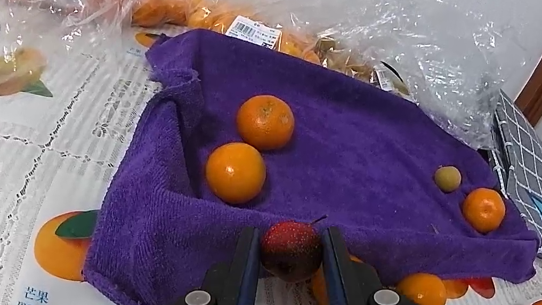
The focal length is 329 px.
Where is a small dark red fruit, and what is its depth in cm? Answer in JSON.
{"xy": [290, 249], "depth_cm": 11.2}
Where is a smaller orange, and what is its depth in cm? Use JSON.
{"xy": [484, 209], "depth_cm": 25.9}
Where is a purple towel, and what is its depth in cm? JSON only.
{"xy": [348, 156], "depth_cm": 28.1}
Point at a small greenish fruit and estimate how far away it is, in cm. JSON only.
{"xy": [446, 178], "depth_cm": 29.6}
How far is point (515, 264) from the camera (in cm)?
23.6
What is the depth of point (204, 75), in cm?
26.6
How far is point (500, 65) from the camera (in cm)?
35.1
